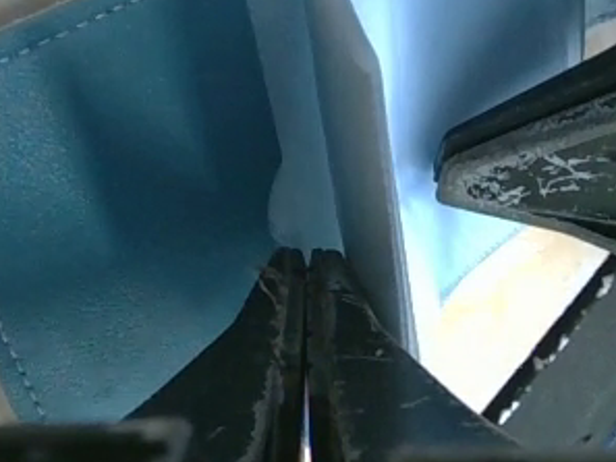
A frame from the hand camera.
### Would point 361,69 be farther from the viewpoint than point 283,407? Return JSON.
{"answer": true}

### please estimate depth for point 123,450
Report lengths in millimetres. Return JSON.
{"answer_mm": 35}

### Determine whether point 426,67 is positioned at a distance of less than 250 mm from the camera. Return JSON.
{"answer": true}

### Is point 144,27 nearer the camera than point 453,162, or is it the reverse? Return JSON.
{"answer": "point 144,27"}

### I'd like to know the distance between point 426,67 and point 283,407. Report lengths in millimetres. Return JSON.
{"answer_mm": 101}

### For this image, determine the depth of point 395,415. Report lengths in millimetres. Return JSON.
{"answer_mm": 85}

